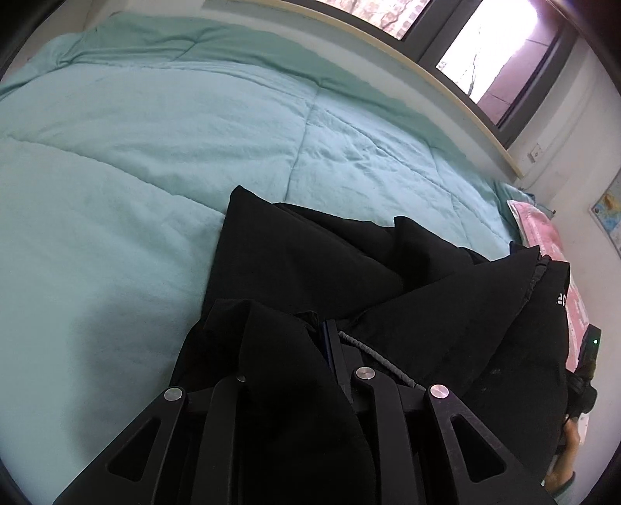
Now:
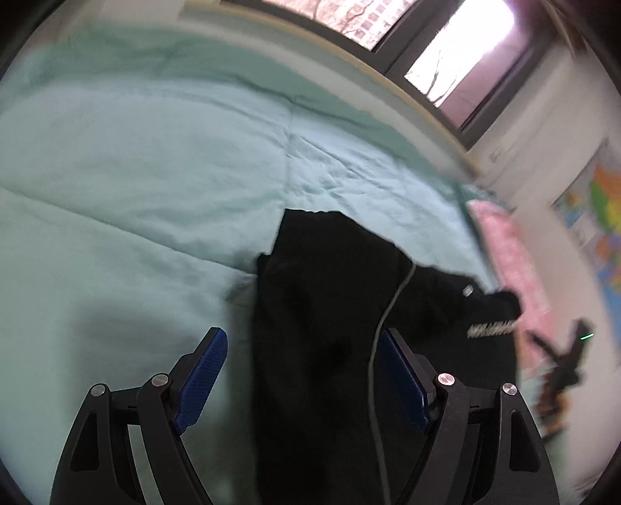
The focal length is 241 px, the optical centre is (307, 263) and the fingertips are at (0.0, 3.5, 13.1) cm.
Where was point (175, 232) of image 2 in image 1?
[152, 165]
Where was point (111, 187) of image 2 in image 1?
[103, 129]
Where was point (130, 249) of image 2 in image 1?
[98, 177]
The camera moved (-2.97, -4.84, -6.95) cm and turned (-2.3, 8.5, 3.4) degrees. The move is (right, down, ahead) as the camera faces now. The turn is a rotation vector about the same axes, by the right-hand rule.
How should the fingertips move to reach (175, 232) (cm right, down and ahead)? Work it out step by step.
Match in image 1: (152, 165)
Lens distortion: too large to triangulate
Estimated depth ≈ 20.4 cm
Right of the camera ≈ -12.6 cm
Down from the camera ≈ -3.0 cm
Offset = (right, down, depth) - fingertips = (-12.6, -3.0, 20.4) - (0.0, 3.5, 13.1) = (-12.6, -6.5, 7.3) cm
If I closed now, would that point be between the fingertips? no
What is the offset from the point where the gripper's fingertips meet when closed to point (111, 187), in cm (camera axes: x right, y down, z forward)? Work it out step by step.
Match in image 1: (103, 129)
Lens distortion: too large to triangulate
Estimated depth ≈ 18.4 cm
Right of the camera ≈ -20.9 cm
Down from the camera ≈ -8.1 cm
Offset = (right, down, depth) - fingertips = (-20.9, -8.1, 18.4) - (0.0, 3.5, 13.1) = (-20.9, -11.6, 5.3) cm
If I closed now, would that point be between the fingertips? no
